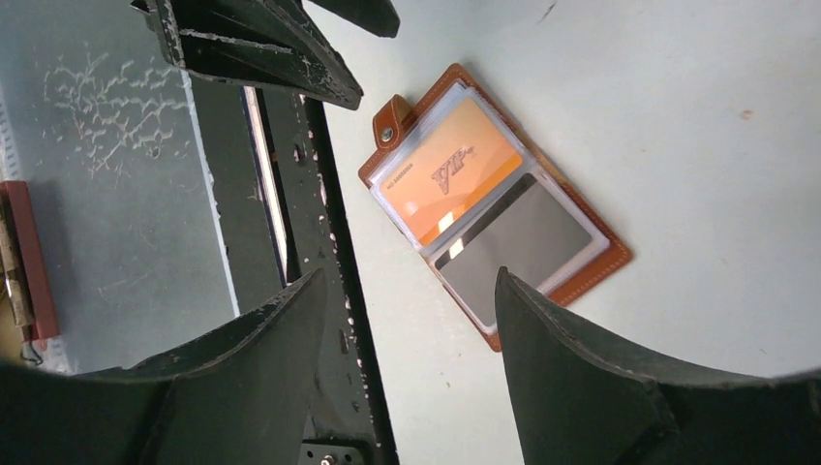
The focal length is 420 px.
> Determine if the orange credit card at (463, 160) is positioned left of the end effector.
No.
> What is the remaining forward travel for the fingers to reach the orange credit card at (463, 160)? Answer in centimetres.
Roughly 11.7 centimetres.
